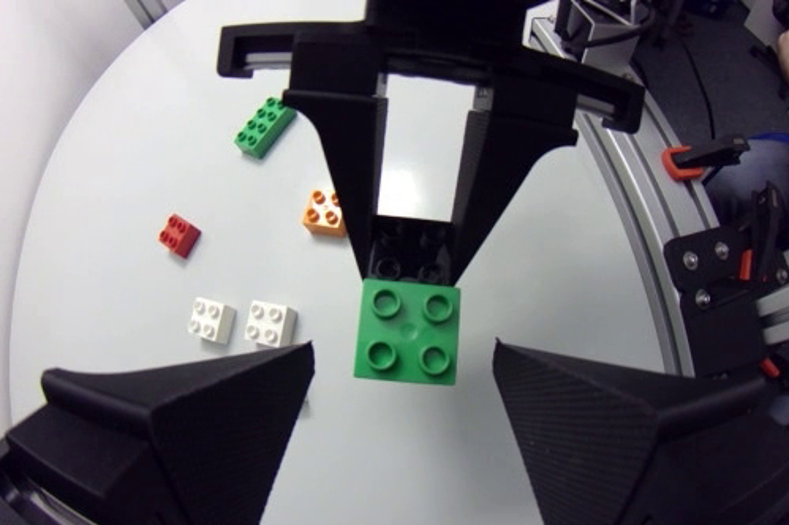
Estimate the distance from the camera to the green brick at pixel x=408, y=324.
11 cm
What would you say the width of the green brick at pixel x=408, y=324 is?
3 cm
